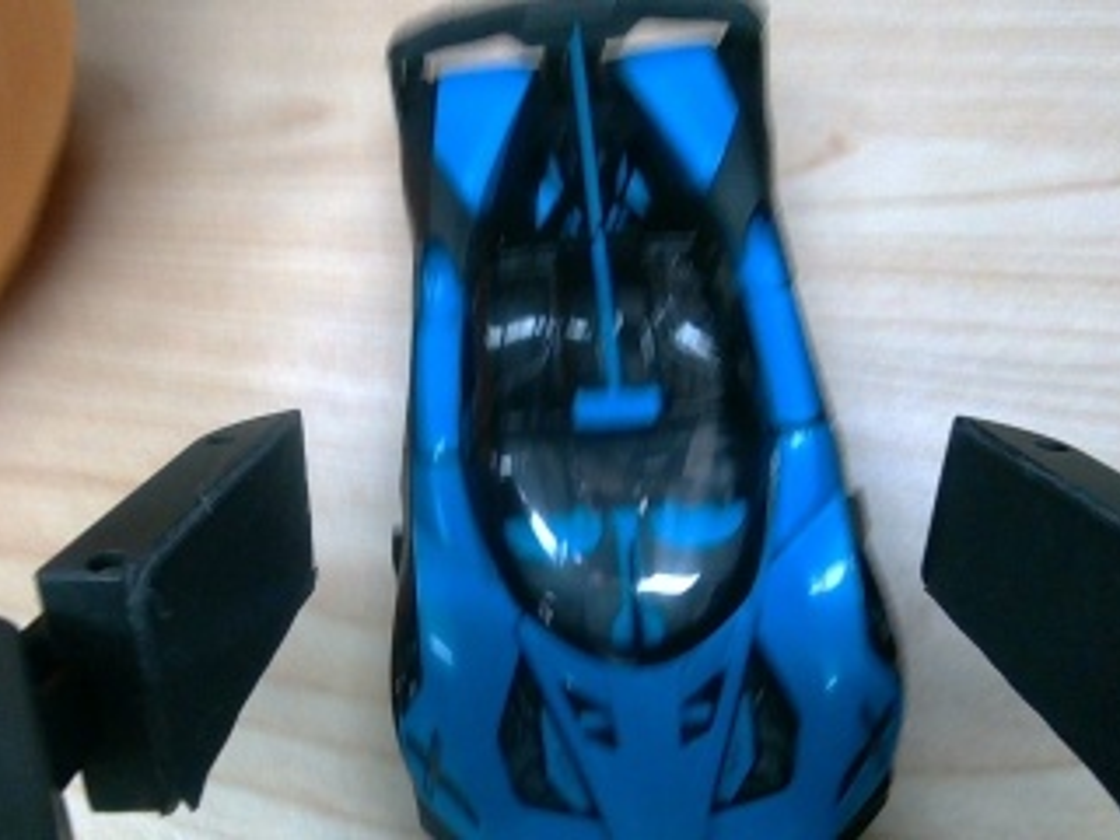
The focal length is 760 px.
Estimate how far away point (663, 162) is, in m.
0.12
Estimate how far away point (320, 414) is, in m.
0.14
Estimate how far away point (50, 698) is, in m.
0.06
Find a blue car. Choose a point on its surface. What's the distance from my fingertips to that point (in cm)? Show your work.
Where the fingertips would meet: at (601, 463), depth ≈ 11.2 cm
Blue car: at (649, 684), depth ≈ 9.5 cm
Ahead = object depth - fingertip depth = 9.5 - 11.2 = -1.7 cm
Right of the fingertips ≈ 0.5 cm
Down from the fingertips ≈ 2.7 cm
Distance = √(ahead² + right² + down²) = √((-1.7)² + 0.5² + 2.7²) = 3.2 cm
